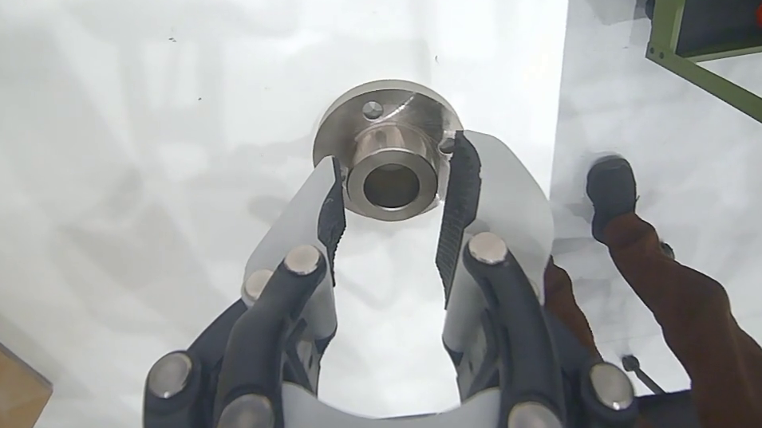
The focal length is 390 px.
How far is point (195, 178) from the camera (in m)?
0.15
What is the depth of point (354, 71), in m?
0.12
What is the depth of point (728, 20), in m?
0.60
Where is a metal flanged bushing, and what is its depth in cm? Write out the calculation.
Position in the image: (387, 132)
Endpoints: (366, 215), (401, 81)
Size in the image = √((401 - 366)² + (215 - 81)²) = 138 px
True size ≈ 4.5 cm
Distance from the camera = focal length · true size / size in the image = 390 · 4.5 / 138 = 12.7 cm
